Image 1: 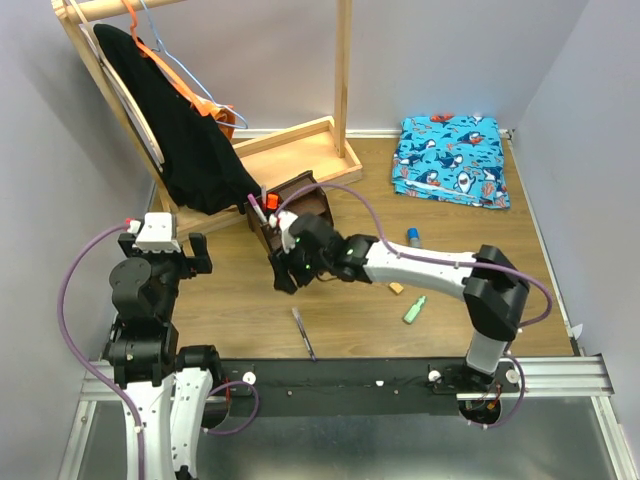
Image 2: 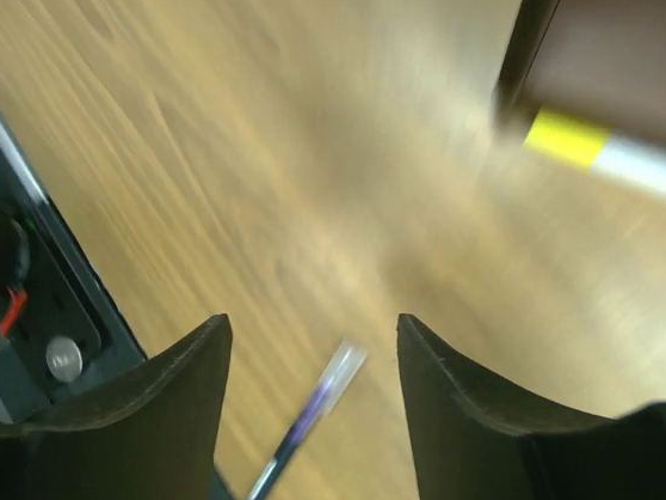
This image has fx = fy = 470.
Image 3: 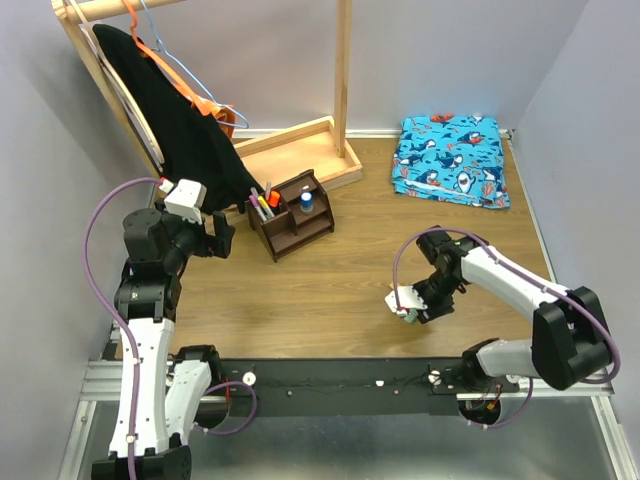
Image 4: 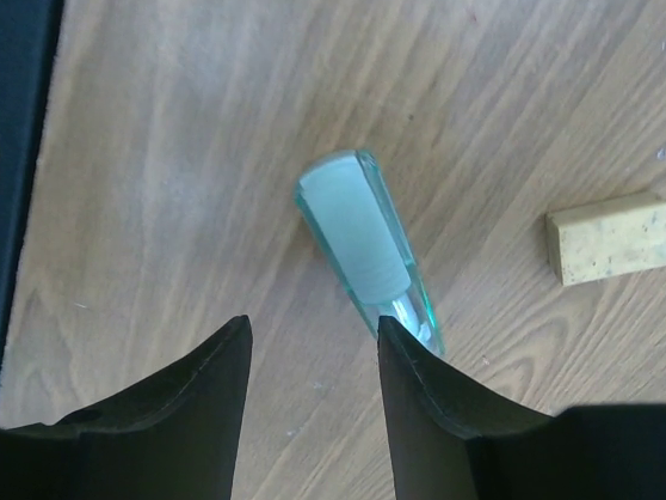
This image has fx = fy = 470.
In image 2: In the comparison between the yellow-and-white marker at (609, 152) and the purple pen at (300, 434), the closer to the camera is the yellow-and-white marker.
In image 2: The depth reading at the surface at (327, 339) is 25.7 centimeters.
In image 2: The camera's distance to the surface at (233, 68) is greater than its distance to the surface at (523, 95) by 8.1 centimeters.
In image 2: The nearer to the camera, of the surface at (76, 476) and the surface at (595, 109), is the surface at (76, 476).
